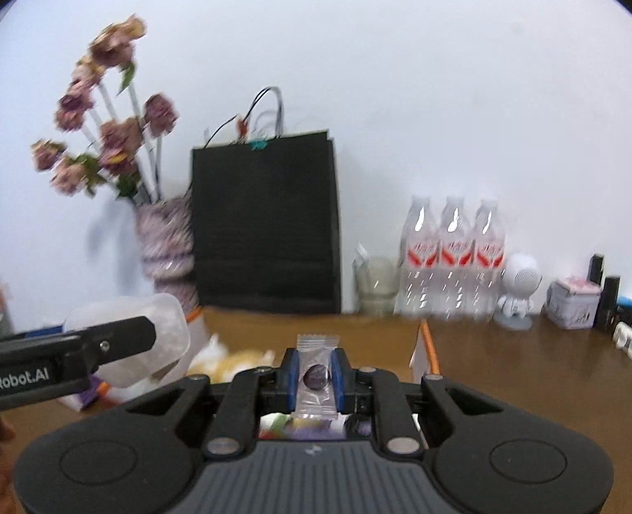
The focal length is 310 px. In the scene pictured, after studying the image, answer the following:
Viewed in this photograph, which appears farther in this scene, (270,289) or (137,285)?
(137,285)

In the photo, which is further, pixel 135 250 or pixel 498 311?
pixel 135 250

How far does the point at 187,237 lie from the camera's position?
0.549 meters

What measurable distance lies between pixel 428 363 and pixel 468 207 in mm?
340

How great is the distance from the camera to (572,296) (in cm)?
42.8

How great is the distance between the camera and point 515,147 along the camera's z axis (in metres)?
0.461

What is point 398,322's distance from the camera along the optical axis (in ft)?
1.246

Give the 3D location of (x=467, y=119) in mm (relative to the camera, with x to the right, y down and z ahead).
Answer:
(274, -256, 472)

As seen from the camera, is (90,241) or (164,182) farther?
(90,241)

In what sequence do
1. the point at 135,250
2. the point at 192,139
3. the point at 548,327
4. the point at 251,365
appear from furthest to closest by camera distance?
the point at 135,250 → the point at 192,139 → the point at 548,327 → the point at 251,365

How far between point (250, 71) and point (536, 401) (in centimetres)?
73.0

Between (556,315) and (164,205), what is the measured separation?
2.560 feet

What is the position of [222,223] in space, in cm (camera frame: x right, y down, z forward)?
(-15.7, -5.8, 49.8)

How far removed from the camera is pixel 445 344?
17.56 inches

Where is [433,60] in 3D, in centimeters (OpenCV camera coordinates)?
(21.7, -37.1, 45.5)

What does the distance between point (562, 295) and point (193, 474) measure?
25.52 inches

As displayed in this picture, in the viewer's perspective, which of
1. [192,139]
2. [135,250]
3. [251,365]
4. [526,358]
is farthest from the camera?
[135,250]

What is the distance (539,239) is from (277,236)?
504mm

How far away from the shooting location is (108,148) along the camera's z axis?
0.390 m

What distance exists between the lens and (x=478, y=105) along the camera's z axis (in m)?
0.460

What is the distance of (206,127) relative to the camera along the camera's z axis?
573 mm

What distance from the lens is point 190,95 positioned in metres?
0.562

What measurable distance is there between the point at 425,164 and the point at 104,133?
55.2 cm
